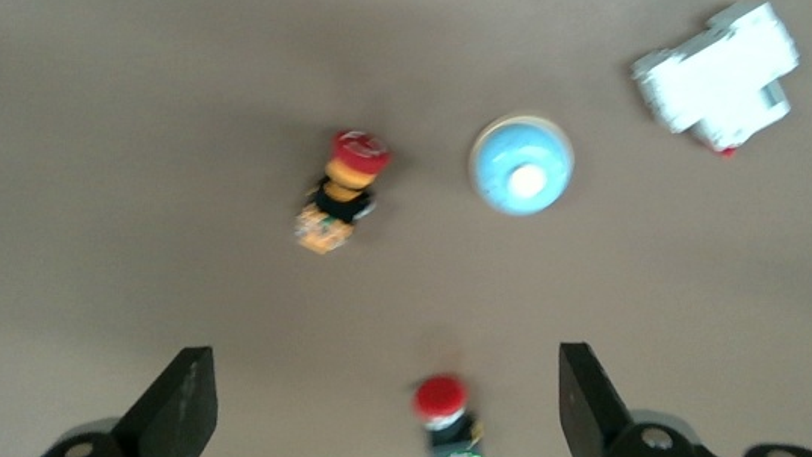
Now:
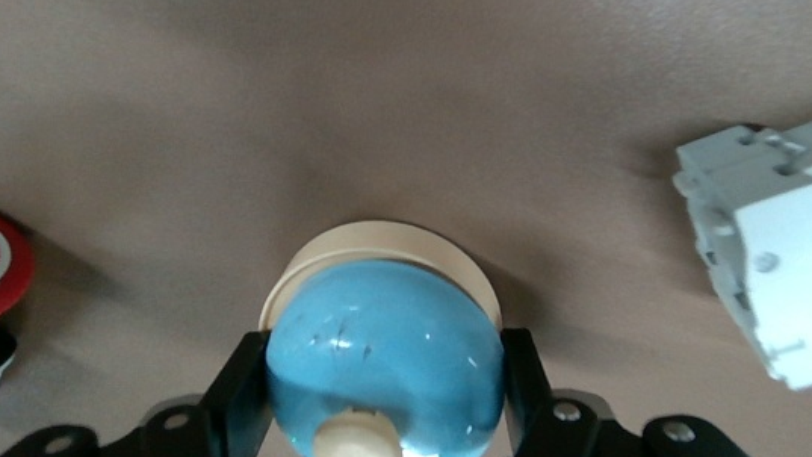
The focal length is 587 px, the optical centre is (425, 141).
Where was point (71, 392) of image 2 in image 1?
[393, 217]
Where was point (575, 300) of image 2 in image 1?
[606, 131]
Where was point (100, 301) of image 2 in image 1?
[409, 168]
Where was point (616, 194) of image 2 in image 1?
[614, 84]
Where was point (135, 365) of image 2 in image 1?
[423, 197]
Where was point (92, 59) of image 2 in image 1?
[411, 63]
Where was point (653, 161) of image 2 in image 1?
[625, 69]
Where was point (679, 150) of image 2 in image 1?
[633, 63]
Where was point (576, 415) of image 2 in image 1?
on the gripper
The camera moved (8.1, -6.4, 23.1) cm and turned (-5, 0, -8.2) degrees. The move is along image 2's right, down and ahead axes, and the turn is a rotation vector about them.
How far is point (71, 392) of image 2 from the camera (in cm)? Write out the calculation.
Same point in image 1: (393, 217)
Lens distortion: small
Without the rotation = (393, 217) rotated by (5, 0, 8.2) degrees = (386, 160)
Parallax in x = 386 − 71 = 315 px
Pixels from centre = 386 − 425 = -39 px
Depth = (focal length × move right − pixels from centre × move ahead) ÷ parallax = (587 × 8.1 − (-39) × 23.1) ÷ 315 = (4754.7 − (-900.9)) ÷ 315 = 5655.6 ÷ 315 = 18.0 cm
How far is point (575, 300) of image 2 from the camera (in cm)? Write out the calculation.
Same point in image 1: (606, 131)
Lens distortion: small
Without the rotation = (606, 131) rotated by (5, 0, 8.2) degrees = (610, 106)
Parallax in y = 106 − 300 = -194 px
Pixels from centre = 106 − 141 = -35 px
Depth = (focal length × move down − pixels from centre × move ahead) ÷ parallax = (587 × (-6.4) − (-35) × 23.1) ÷ (-194) = (-3756.8 − (-808.5)) ÷ (-194) = -2948.3 ÷ (-194) = 15.2 cm
